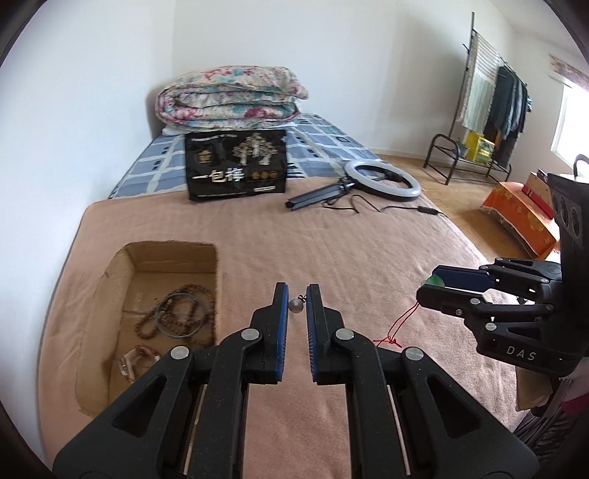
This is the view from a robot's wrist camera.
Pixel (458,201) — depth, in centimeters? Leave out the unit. 140.2
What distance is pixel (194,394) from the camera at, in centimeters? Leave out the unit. 5.6
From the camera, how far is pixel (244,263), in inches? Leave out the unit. 14.3
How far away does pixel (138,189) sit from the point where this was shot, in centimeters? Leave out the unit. 53.1
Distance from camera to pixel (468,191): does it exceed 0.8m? yes
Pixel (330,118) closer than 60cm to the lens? no
